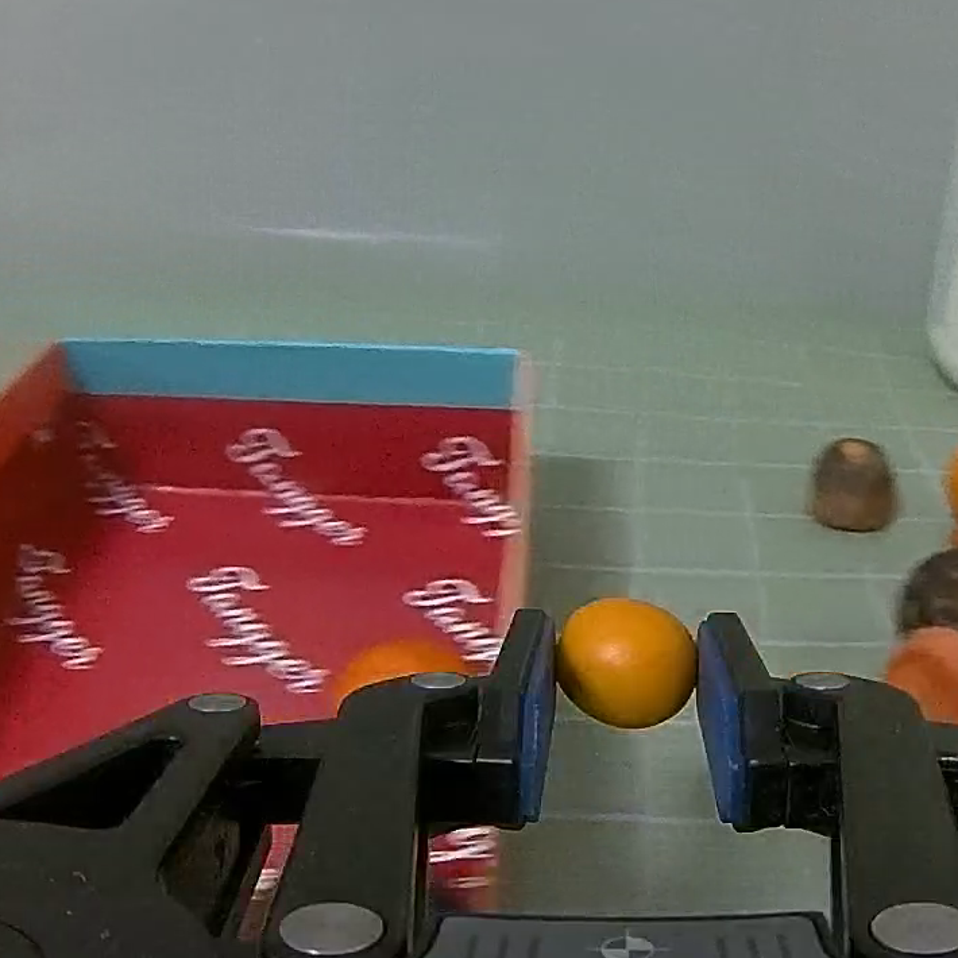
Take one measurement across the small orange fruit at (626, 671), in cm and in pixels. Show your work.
Physical span ≈ 1.9 cm
Endpoints: (626, 599), (626, 730)
Span in pixels = 730 − 599 = 131 px
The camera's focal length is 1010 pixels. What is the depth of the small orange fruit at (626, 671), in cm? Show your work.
Depth = focal length × physical span / span in pixels = 1010 × 1.9 / 131 = 14.6 cm
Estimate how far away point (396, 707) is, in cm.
9.5
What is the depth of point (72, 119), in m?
0.50
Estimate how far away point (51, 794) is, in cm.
7.4
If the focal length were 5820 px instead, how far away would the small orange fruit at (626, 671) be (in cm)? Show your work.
Depth = focal length × physical span / span in pixels = 5820 × 1.9 / 131 = 84.4 cm
